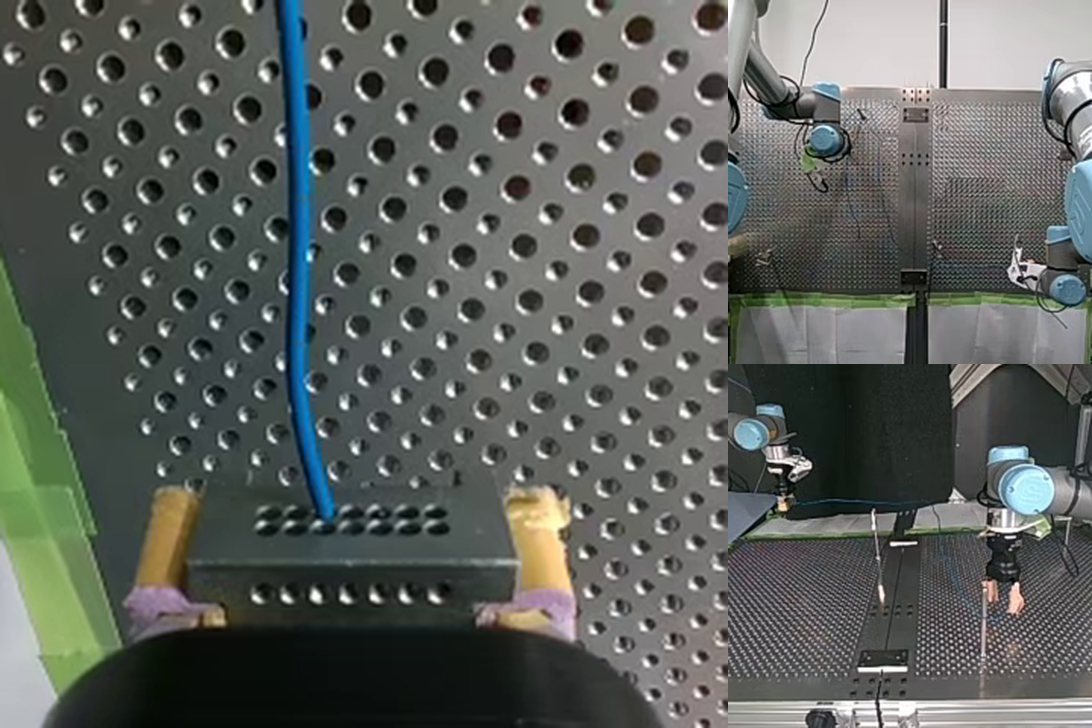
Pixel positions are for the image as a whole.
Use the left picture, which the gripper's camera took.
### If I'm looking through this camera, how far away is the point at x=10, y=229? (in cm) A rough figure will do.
Around 32 centimetres.

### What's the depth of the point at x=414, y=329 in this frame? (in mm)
Around 325 millimetres.

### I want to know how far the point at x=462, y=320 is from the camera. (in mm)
Around 321 millimetres.

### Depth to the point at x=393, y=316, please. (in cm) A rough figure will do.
Around 32 centimetres.

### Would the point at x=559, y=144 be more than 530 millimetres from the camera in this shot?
No.

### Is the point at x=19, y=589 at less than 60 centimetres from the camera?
Yes.

